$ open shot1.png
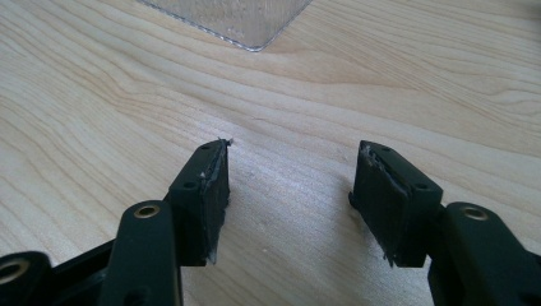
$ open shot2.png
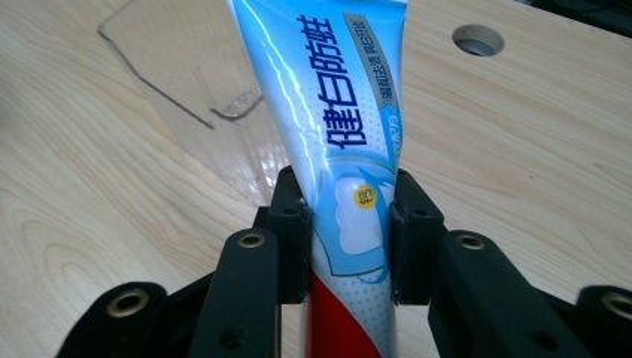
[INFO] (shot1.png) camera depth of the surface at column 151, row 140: 5 inches
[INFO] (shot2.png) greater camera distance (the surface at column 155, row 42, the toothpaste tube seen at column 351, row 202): the surface at column 155, row 42
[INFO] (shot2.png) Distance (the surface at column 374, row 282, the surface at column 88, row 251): 9 inches
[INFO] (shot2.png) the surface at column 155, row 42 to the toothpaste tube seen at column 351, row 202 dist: 7 inches
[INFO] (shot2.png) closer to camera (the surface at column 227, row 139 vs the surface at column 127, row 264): the surface at column 227, row 139
